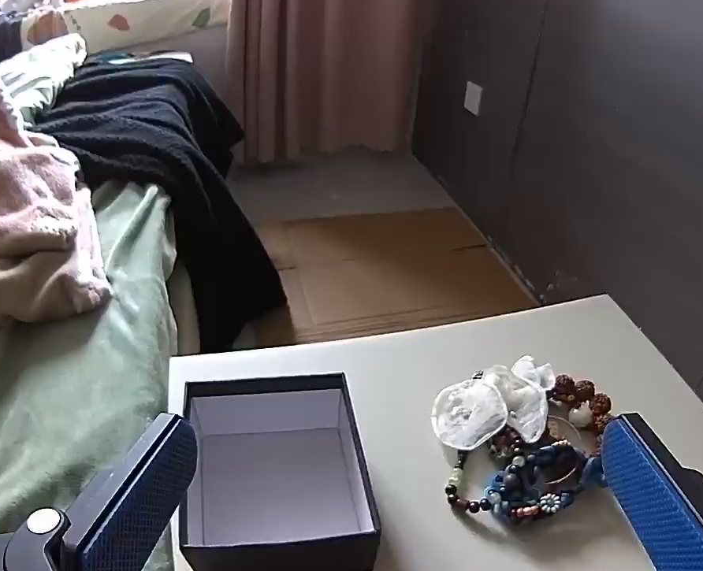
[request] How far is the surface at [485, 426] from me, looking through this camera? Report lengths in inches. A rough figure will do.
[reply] Estimated at 12in.
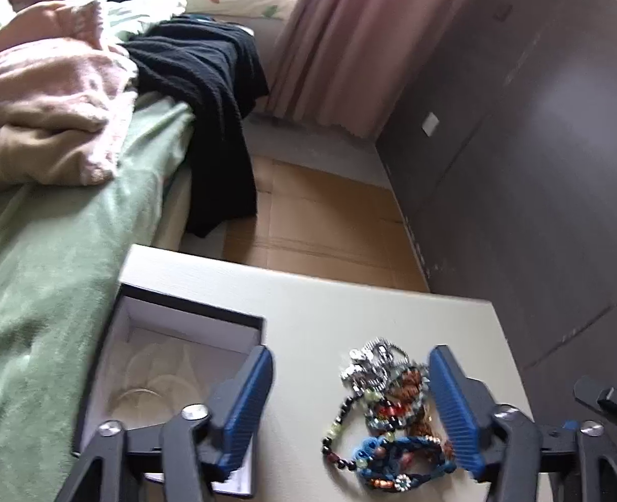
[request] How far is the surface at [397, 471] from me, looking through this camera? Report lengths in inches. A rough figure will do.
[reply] Estimated at 7in.
